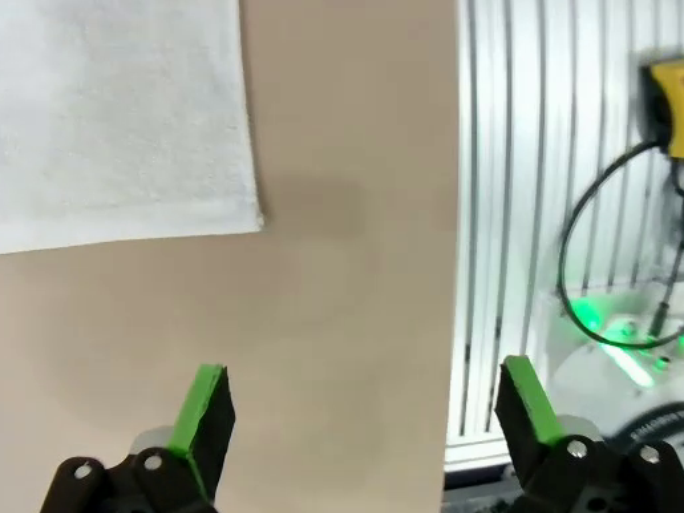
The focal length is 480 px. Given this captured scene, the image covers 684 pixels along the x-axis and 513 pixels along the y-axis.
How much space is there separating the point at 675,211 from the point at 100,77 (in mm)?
500

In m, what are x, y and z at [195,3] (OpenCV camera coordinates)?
(-0.071, -0.120, 0.201)

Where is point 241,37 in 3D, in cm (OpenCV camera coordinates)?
(-4.9, -10.3, 20.9)

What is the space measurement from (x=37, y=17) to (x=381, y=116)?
19.2cm

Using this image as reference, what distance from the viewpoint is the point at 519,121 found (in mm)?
367

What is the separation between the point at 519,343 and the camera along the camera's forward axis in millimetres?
459

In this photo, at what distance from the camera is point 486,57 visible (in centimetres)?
34.5

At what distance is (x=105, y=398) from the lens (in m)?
0.298

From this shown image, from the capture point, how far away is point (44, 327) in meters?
0.274

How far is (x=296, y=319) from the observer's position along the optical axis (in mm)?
274

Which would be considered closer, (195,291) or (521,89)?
(195,291)

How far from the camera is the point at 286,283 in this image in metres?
0.264

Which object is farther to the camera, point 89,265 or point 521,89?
point 521,89

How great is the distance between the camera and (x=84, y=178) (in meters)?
0.234

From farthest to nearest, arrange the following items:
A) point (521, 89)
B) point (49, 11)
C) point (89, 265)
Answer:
point (521, 89) > point (89, 265) > point (49, 11)

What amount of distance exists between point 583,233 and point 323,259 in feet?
0.916

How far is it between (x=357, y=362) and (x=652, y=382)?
0.291 metres

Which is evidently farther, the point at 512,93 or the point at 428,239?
the point at 512,93

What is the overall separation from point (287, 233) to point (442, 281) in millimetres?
90

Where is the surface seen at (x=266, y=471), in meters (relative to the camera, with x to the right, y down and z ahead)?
(-0.057, 0.158, 0.329)

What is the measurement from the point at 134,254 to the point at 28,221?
73 mm

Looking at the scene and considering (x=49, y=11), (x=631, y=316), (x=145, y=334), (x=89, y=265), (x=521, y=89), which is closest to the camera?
(x=49, y=11)

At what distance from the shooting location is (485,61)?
347 mm
